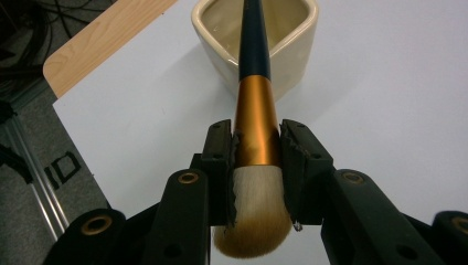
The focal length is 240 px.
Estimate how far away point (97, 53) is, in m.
0.36
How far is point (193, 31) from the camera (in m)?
0.32
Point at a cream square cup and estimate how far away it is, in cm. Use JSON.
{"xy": [291, 14], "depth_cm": 20.8}
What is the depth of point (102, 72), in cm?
32.8
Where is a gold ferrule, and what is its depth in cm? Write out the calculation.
Position in the image: (255, 124)
Edge pixels: (235, 121), (276, 120)
Size in the image = sqrt((276 - 235)^2 + (121 - 120)^2) = 41 px
Physical size: about 1.8 cm
Distance from the camera = focal length * physical size / size in the image = 240 * 1.8 / 41 = 10.5 cm
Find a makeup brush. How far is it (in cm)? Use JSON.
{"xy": [251, 237], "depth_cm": 8.1}
